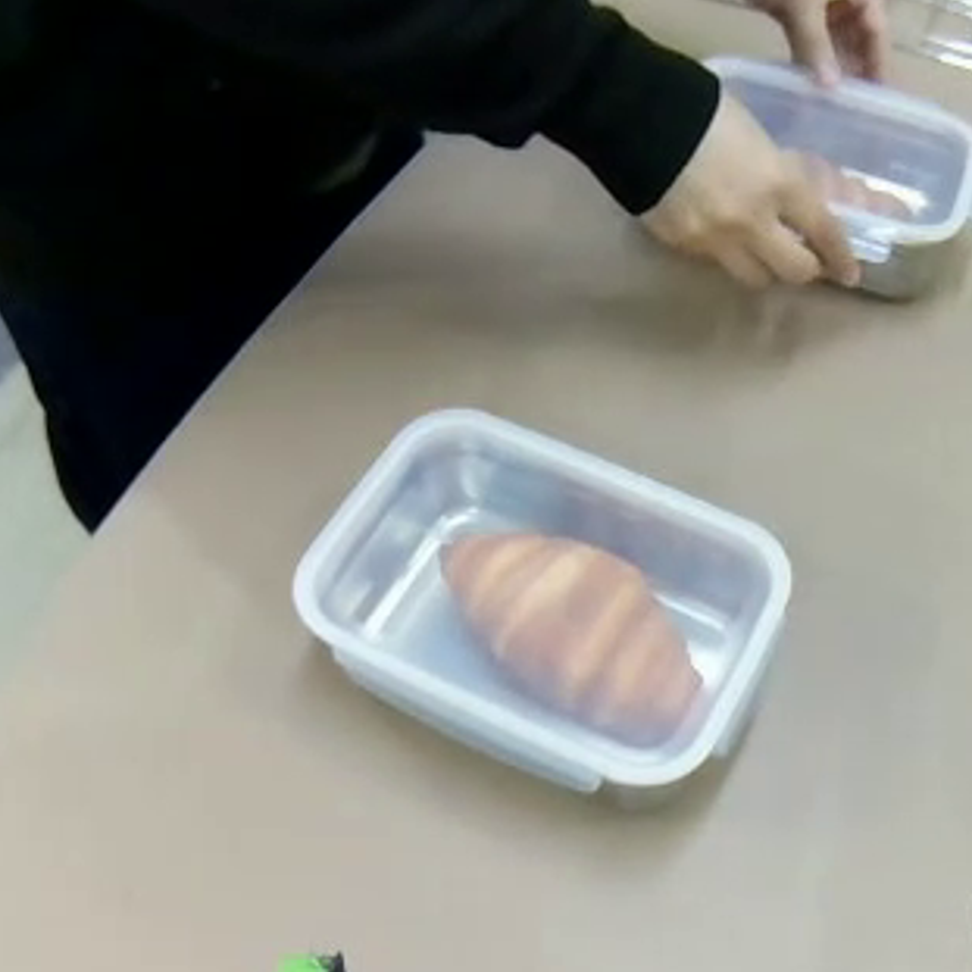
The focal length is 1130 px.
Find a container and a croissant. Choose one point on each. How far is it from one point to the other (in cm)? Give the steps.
Container: at (464, 473), depth ~ 53.5 cm
Croissant: at (573, 623), depth ~ 47.0 cm
Difference across the image ~ 9.2 cm
Depth difference = 53.5 - 47.0 = 6.5 cm
Distance = sqrt(difference across the image**2 + depth difference**2) = sqrt(9.2**2 + 6.5**2) = 11.3 cm
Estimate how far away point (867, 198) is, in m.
0.662
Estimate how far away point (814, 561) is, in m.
0.550
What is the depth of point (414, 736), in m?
0.494
